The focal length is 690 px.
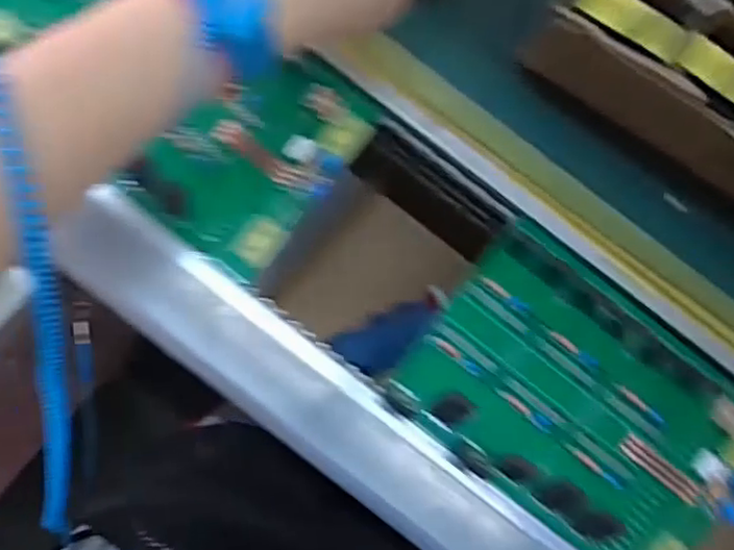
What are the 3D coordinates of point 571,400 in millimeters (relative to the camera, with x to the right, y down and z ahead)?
(106, 68, 368)

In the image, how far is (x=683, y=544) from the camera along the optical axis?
1.182ft

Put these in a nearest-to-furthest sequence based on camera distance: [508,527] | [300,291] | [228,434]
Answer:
[508,527], [228,434], [300,291]

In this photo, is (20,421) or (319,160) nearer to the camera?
(319,160)

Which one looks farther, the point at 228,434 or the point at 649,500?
the point at 228,434

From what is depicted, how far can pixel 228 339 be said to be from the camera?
1.109 feet

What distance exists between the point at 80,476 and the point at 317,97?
0.272 meters

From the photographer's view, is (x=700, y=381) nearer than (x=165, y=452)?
Yes

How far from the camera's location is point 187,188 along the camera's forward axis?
14.06 inches

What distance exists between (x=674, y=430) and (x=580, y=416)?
0.049 m

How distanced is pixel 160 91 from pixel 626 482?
29.8cm

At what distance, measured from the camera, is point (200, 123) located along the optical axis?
367 mm

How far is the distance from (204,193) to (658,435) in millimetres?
269

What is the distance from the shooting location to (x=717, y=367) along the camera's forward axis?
0.376 m

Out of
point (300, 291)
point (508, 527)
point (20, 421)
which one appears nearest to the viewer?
point (508, 527)

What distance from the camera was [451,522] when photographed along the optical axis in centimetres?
33.8

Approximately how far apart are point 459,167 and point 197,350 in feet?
0.553

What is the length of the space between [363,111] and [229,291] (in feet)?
0.404

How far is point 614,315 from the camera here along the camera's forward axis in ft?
1.247

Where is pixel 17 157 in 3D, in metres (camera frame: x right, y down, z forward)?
(-0.123, -0.040, 0.235)

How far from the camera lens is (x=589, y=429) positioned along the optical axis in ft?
1.206

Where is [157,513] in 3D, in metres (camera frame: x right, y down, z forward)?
(-0.133, 0.151, 0.408)

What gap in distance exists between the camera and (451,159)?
0.380m
